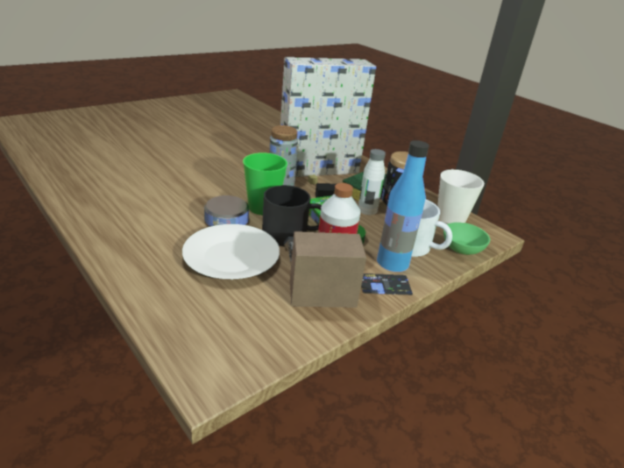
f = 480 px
Q1. How far is the mug at pixel (287,217) from where the picture was taken? Report lengths in cm. Reply in plain English.
A1. Maybe 85.5 cm.

Q2. Could you estimate how far the bottle at pixel (372,183) is from the camera? Report lengths in cm. Reply in plain English.
A2. It's about 97.9 cm away.

Q3. Looking at this photo, is the spot at pixel (360,166) or the cup at pixel (457,197) farther from where the picture was taken? Reply in plain English.
A3. It would be the spot at pixel (360,166).

